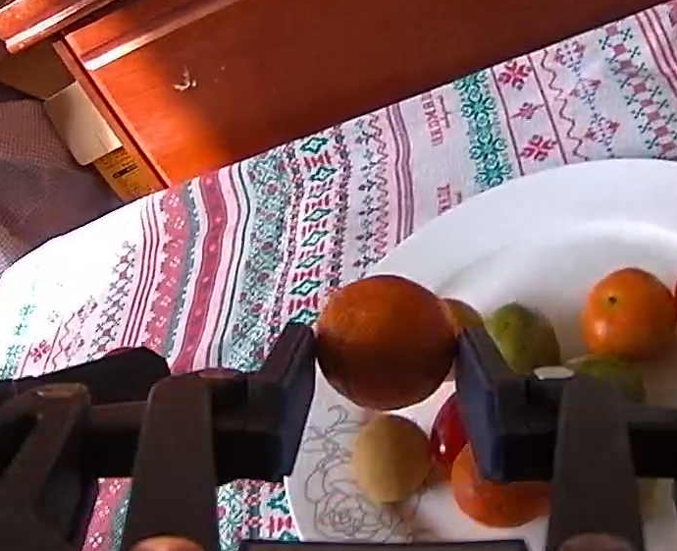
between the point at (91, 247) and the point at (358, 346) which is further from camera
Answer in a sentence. Checking the point at (91, 247) against the point at (358, 346), the farther from the camera turns out to be the point at (91, 247).
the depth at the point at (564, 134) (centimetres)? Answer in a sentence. From where the picture was taken, the point at (564, 134) is about 33.0cm away.
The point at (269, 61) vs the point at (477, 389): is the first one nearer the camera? Nope.
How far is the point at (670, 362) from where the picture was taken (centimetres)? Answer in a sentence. Looking through the camera, the point at (670, 362) is about 22.0cm away.
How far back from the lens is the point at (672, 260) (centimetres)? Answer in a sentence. The distance between the lens and the point at (672, 260) is 24.7cm.
